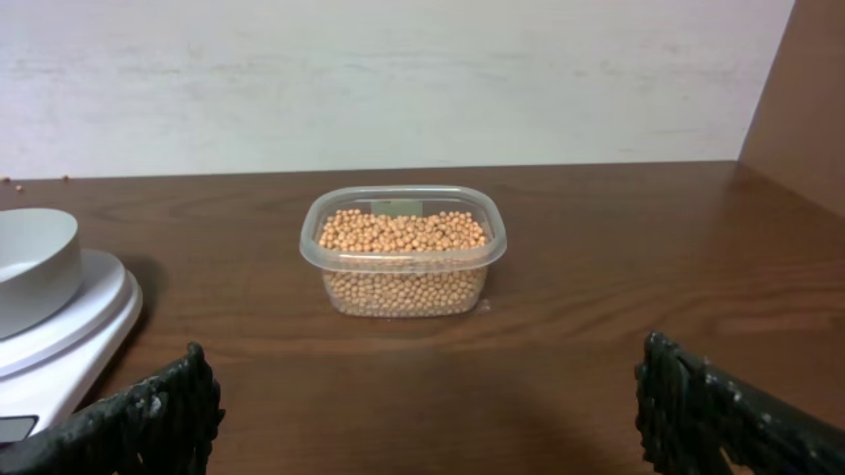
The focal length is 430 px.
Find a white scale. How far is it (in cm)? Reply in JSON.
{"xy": [54, 355], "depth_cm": 28.6}
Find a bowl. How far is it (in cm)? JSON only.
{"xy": [40, 231], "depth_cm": 32.9}
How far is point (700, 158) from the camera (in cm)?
65.1
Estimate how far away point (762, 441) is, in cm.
6.0
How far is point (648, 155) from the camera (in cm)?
64.0
